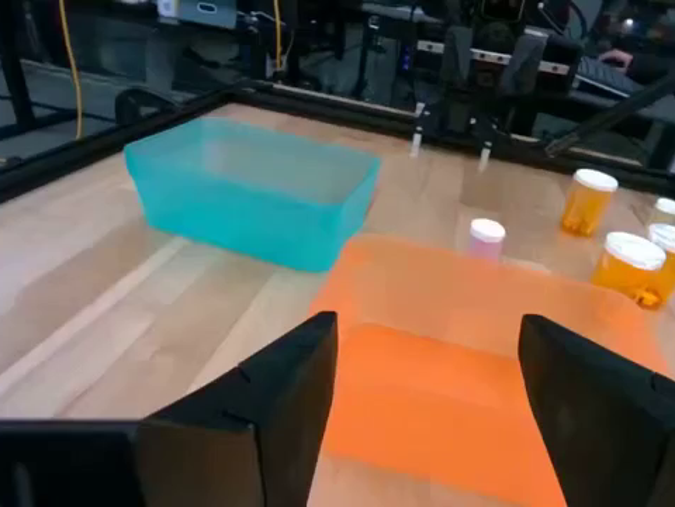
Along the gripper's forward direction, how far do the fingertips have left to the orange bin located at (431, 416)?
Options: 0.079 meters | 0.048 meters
0.079 meters
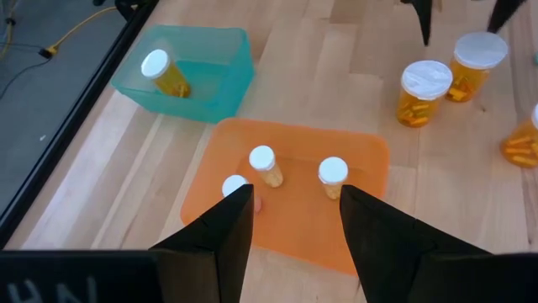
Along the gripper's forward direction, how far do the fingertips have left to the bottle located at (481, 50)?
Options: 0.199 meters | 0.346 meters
0.199 meters
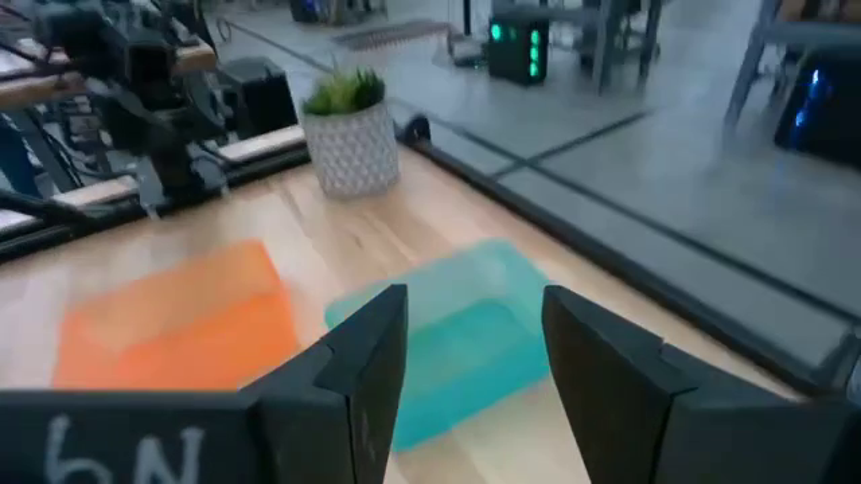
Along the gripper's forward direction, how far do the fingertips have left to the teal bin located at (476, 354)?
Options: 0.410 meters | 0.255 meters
0.255 meters
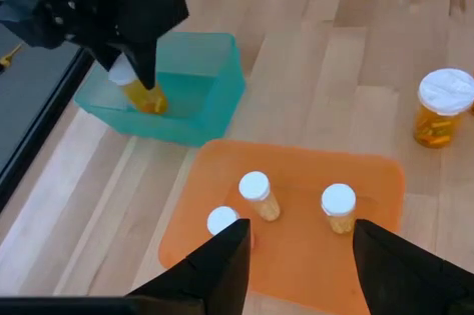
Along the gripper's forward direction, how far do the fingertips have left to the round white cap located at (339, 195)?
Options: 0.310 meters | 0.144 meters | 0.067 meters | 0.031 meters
0.144 meters
